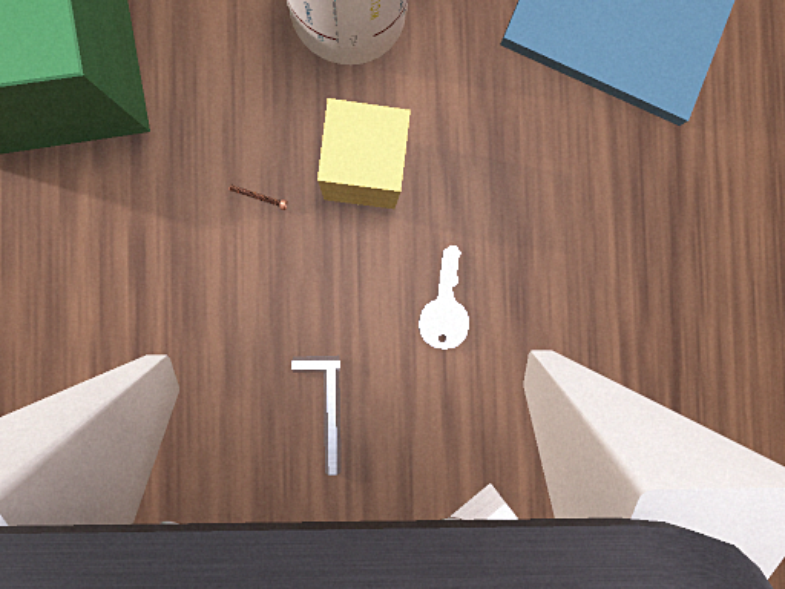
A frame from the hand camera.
[request] Quick check: fingertips to the key at pixel 445,307, along the approach axis, how far?
[reply] Only counting the approach direction, the key at pixel 445,307 is forward of the fingertip plane by 9.6 centimeters.
[request] Along the gripper's pointing direction, how far is the fingertip plane from the cube at pixel 362,154?
[reply] Counting only the direction the gripper points, the cube at pixel 362,154 is ahead of the jaw tips by 10.3 centimeters.
[request] Which way and how far, on each of its three axes, should the hand travel to reach the spot at pixel 591,121?
[reply] Getting the fingertips onto the spot at pixel 591,121 requires moving 10.9 centimeters to the right, 2.8 centimeters up and 15.2 centimeters forward.
[request] How much farther forward along the gripper's pointing direction is the hex key at pixel 330,404 than the fingertips?
[reply] Along the tool axis, the hex key at pixel 330,404 sits beyond the tool tip by 6.8 centimeters.
[request] How far is it from the fingertips to the bolt?
[reply] Measured at the fingertips, my distance to the bolt is 13.0 centimeters.
[request] The hex key at pixel 330,404, left of the hand or right of it?
[reply] From the hand's current position, the hex key at pixel 330,404 is to the left.
